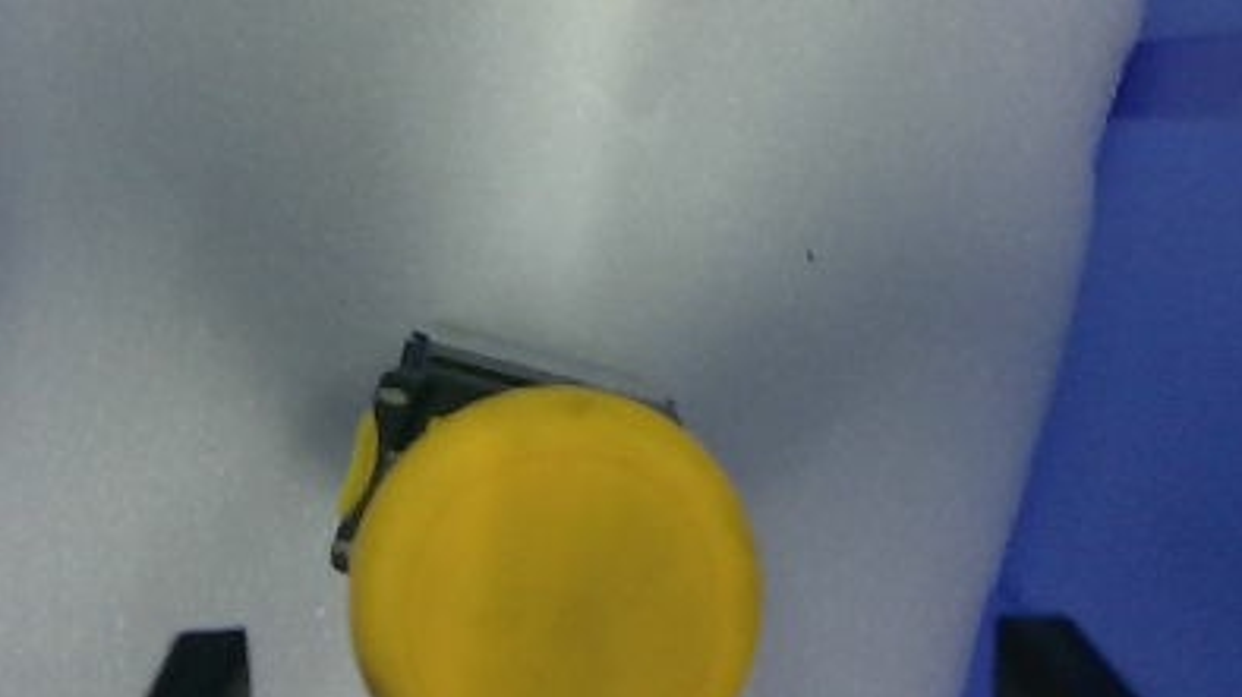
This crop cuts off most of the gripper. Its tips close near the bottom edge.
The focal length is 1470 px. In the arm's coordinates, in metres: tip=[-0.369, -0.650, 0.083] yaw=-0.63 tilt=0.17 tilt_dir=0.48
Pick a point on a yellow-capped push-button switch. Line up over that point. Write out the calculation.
Yellow-capped push-button switch: pixel (553, 585)
Where the gripper would land: (615, 676)
Offset right in the picture ~ -0.009 m
Offset up in the picture ~ 0.017 m
Picture right, in the arm's axes = (cos(yaw), sin(yaw)) = (cos(-0.63), sin(-0.63)) = (0.808, -0.589)
Picture up, in the arm's axes = (-sin(yaw), cos(yaw)) = (0.589, 0.808)
Move = offset right * picture right + offset up * picture up = -0.009 * (0.808, -0.589) + 0.017 * (0.589, 0.808) = (0.003, 0.019) m
Target = tip + move = (-0.369, -0.650) + (0.003, 0.019) = (-0.366, -0.631) m
Distance to move = sqrt(0.003**2 + 0.019**2) = 0.019 m
Lined up to begin with (within 0.02 m)? 0.019 < 0.02, so yes
